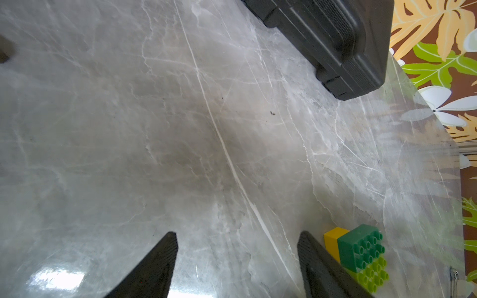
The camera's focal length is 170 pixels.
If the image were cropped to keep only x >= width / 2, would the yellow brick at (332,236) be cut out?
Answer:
no
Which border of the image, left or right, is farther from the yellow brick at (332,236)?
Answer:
left
